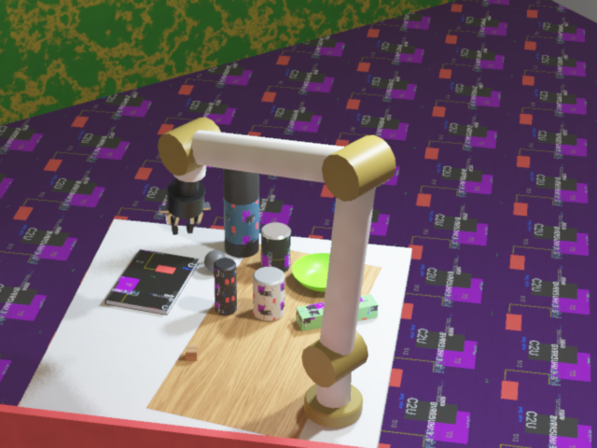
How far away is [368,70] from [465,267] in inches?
63.25

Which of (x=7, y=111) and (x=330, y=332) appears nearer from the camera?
(x=330, y=332)

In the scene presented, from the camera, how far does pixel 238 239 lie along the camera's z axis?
355.1cm

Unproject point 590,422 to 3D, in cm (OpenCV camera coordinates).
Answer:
(90.1, 61.1, 440.3)

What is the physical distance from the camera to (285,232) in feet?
11.41

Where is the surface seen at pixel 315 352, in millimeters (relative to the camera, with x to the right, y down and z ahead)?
(36, 266, 2963)

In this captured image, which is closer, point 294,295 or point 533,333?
point 294,295

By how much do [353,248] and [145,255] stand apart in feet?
2.98

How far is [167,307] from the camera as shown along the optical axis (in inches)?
132.84

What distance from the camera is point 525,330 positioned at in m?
4.80

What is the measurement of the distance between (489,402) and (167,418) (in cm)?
167.7

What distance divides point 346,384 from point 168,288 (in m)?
0.62

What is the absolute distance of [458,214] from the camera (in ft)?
17.79

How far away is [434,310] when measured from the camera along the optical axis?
489.2 centimetres

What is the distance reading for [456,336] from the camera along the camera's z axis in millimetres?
4767

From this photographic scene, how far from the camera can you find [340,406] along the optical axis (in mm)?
3037

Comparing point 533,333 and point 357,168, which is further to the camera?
point 533,333
